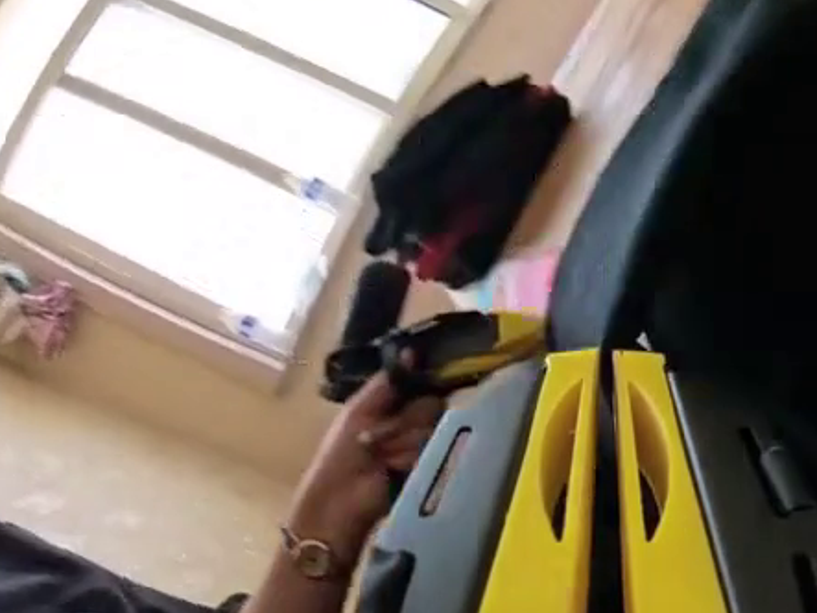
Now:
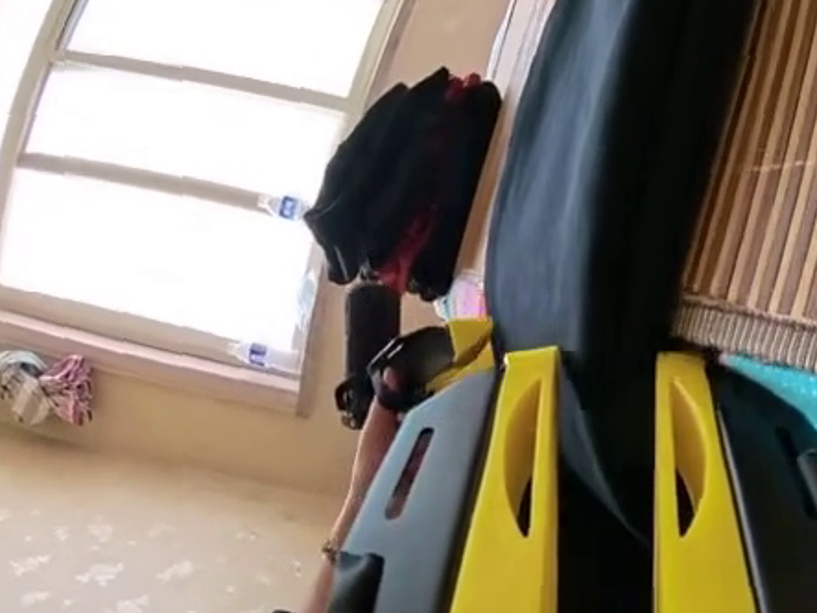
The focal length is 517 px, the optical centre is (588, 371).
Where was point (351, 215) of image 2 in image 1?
[421, 180]
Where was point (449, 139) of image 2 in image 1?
[518, 139]
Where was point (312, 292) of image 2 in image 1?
[319, 276]
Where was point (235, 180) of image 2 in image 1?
[267, 153]
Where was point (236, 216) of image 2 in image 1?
[259, 188]
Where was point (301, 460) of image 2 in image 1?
[267, 442]
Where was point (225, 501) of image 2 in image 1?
[183, 466]
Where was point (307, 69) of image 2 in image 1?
[362, 66]
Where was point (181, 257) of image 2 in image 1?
[195, 214]
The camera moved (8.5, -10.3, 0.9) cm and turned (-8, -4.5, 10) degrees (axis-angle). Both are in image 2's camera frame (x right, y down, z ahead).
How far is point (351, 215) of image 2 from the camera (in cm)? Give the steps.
In image 1: (421, 180)
Lens distortion: too large to triangulate
Depth by eye: about 66.1 cm
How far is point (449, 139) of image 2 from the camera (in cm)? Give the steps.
In image 1: (518, 139)
Lens distortion: too large to triangulate
Depth by eye: about 69.2 cm
